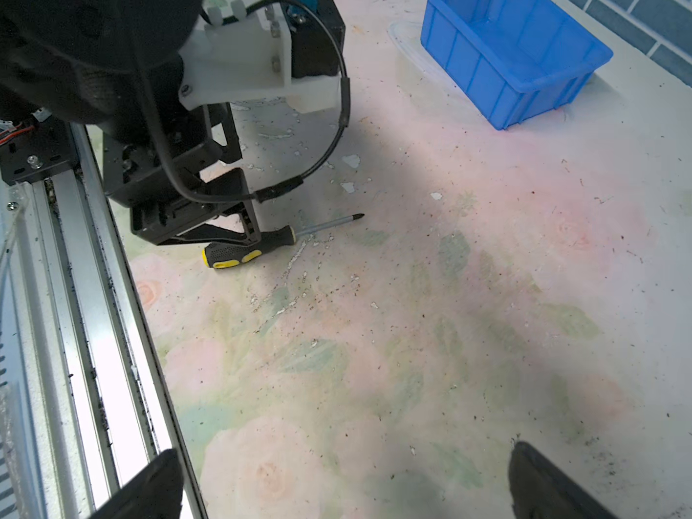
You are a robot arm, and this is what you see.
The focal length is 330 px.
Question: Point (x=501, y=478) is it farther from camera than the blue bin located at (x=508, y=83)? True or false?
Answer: false

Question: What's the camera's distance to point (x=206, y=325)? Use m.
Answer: Around 0.286 metres.

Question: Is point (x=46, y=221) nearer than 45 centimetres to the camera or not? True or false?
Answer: true

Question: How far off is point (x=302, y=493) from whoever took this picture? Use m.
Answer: Somewhere near 0.234 metres.

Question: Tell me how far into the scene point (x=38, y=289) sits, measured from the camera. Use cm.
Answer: Its depth is about 29.4 centimetres.

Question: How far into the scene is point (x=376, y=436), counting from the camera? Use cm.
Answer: Approximately 25.2 centimetres.

